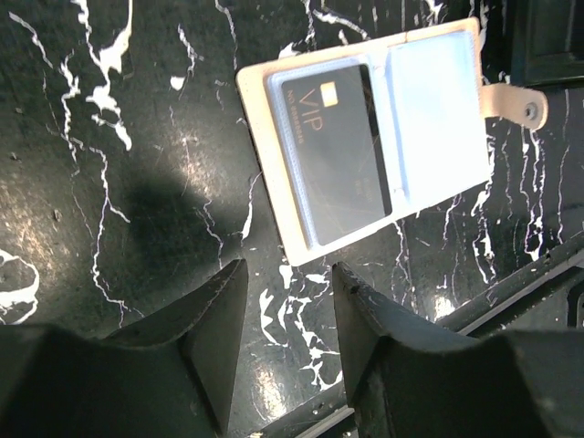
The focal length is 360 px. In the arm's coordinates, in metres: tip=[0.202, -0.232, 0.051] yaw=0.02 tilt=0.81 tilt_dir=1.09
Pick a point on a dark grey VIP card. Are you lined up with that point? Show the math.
Dark grey VIP card: at (329, 105)
Going straight down, the gripper lands at: (253, 246)
Gap right in the image ≈ 0.038 m
Gap up in the image ≈ 0.072 m
Image right, in the arm's axes = (cos(yaw), sin(yaw)) = (cos(0.02), sin(0.02)) = (1.000, 0.020)
Image up, in the arm's axes = (-sin(yaw), cos(yaw)) = (-0.020, 1.000)
Move = gap right × image right + gap up × image up = 0.038 × (1.000, 0.020) + 0.072 × (-0.020, 1.000) = (0.037, 0.073) m
Goal = tip + move = (0.202, -0.232) + (0.037, 0.073) = (0.239, -0.159) m
Length of the move = √(0.037² + 0.073²) = 0.082 m
Lined up (within 0.02 m)? 0.082 ≥ 0.02, so no
